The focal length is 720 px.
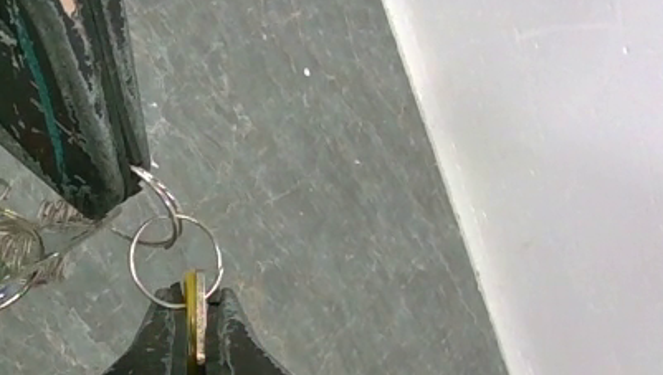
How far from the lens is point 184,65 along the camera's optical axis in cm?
57.0

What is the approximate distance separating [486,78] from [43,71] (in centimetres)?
69.5

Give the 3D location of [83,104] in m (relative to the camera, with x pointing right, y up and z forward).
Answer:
(-0.040, 0.013, 0.111)

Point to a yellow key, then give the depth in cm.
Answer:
(194, 336), 11.3 cm

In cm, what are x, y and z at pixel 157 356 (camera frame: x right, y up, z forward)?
(-2.5, -2.5, 10.1)

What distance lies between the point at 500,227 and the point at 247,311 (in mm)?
347

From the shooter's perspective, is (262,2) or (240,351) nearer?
(240,351)

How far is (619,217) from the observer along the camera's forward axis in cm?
72.8

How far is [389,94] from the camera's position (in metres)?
0.757

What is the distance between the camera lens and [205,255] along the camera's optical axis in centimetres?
54.6

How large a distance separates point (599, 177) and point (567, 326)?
0.542 ft

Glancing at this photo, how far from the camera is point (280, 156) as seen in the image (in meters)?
0.627

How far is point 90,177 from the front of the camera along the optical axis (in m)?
0.122

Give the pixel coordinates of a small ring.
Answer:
[156, 185]

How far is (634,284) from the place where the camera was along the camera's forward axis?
0.736 metres

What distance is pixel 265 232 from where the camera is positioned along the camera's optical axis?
59.5 centimetres

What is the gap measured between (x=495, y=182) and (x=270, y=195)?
11.43 inches

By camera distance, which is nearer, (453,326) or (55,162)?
(55,162)

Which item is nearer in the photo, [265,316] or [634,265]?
[265,316]

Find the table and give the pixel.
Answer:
(305,71)
